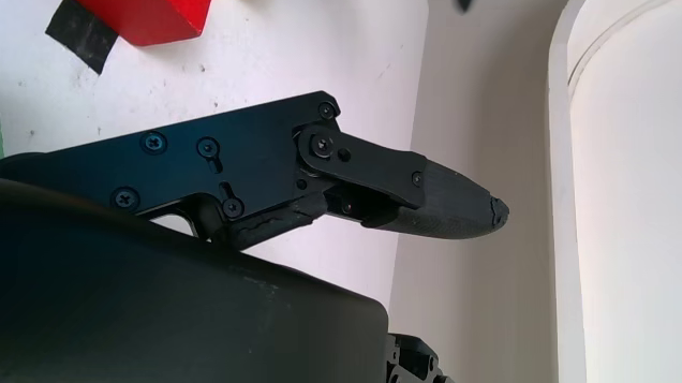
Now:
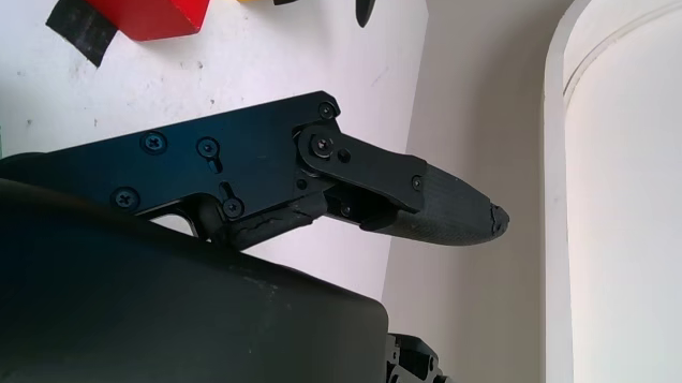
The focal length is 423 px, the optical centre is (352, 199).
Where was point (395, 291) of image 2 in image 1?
[402, 291]
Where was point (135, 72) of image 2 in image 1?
[137, 78]
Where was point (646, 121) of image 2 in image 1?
[652, 111]
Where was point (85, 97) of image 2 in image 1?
[87, 105]
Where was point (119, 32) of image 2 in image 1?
[120, 38]
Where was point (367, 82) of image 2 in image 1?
[369, 80]
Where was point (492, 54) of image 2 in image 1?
[494, 47]
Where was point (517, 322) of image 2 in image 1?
[527, 317]
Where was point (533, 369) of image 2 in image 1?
[545, 365]
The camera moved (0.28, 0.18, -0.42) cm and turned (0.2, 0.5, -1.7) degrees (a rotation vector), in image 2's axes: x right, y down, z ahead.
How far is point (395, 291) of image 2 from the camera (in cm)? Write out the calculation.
In image 1: (402, 291)
Lens distortion: small
Corrected for the turn = (402, 291) rotated by (-0.2, -0.5, 1.7) degrees = (396, 294)
Disparity in y = 294 - 291 = 3 px, too small to triangulate
Depth by eye ~ 75.4 cm
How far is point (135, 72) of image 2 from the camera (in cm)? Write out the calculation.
In image 1: (137, 78)
Lens distortion: small
Corrected for the turn = (137, 78) rotated by (-0.2, -0.5, 1.7) degrees = (136, 73)
Disparity in x = 136 - 135 = 1 px, too small to triangulate
Depth by eye ~ 23.8 cm
